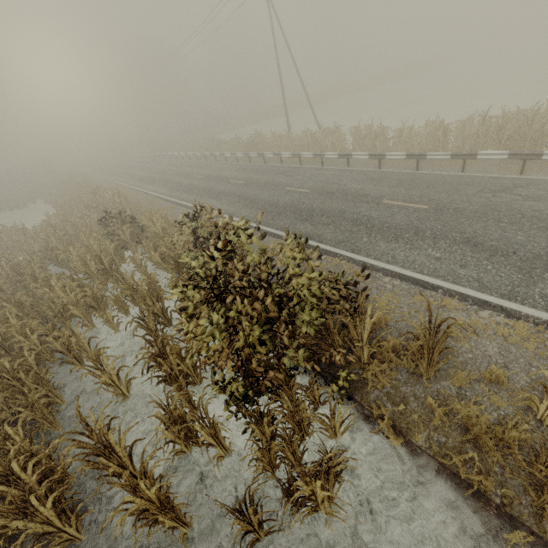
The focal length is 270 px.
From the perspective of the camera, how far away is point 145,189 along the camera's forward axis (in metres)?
24.0

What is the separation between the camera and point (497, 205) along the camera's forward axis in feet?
29.3

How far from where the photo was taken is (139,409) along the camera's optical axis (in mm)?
6672

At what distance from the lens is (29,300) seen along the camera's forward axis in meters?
10.2

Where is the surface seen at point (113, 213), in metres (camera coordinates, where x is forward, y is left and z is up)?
(13.73, 8.05, 3.03)

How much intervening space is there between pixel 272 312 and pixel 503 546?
14.3ft

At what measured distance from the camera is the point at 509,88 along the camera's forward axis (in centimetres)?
2630

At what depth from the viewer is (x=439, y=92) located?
32.5 metres

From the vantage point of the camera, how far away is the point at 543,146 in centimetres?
1103

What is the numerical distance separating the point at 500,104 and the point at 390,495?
30116 mm

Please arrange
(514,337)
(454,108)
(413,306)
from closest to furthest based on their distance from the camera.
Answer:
(514,337), (413,306), (454,108)

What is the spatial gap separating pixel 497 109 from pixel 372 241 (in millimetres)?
22387

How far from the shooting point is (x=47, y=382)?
688 centimetres

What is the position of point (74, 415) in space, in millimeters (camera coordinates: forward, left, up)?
(6906, 5039, -3572)

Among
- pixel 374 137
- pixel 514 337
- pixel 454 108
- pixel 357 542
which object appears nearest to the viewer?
pixel 357 542

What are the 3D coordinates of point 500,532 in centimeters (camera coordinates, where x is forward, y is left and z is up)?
(371, -307, -350)

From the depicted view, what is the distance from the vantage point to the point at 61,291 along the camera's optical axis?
376 inches

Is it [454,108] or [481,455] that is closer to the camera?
[481,455]

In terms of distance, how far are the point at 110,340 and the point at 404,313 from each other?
9.00m

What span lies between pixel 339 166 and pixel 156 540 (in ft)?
57.9

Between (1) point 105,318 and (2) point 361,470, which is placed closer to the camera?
(2) point 361,470

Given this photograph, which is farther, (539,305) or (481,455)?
(539,305)
